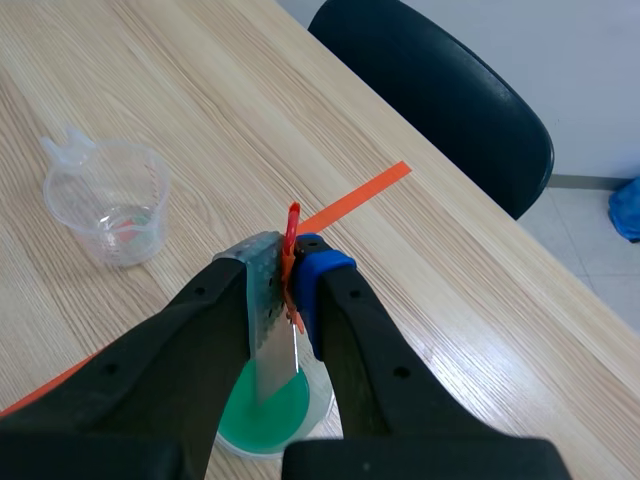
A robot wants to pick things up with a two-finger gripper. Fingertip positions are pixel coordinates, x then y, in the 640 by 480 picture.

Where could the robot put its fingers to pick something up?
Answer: [[136, 198], [185, 168]]

